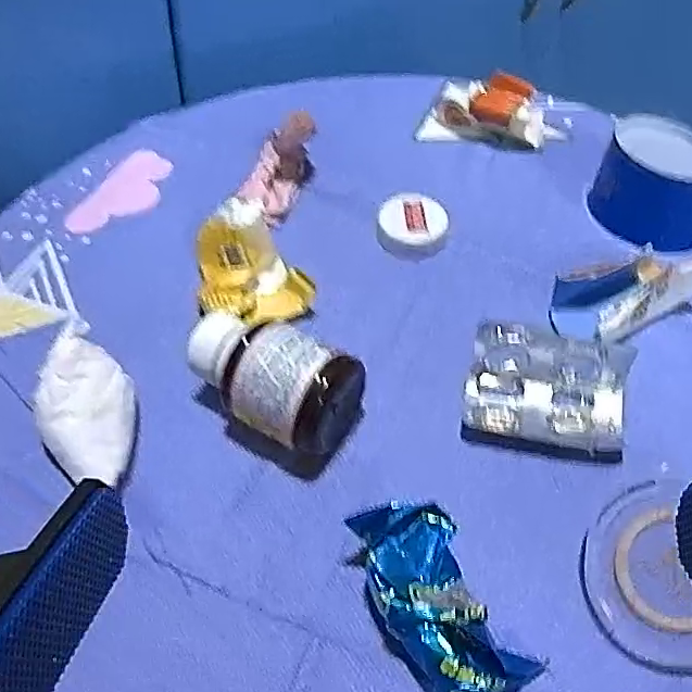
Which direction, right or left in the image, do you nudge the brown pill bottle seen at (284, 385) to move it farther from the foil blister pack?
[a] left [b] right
a
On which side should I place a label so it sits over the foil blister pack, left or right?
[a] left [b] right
b
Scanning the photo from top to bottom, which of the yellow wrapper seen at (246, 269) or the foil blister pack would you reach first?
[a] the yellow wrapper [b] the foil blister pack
a
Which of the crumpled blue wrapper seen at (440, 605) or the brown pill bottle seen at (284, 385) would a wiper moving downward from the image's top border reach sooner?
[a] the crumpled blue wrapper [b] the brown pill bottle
b
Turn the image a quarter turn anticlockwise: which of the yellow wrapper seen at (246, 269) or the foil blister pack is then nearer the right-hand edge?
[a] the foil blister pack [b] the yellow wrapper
a
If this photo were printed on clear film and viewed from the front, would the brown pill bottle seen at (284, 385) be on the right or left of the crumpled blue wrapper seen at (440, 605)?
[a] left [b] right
a
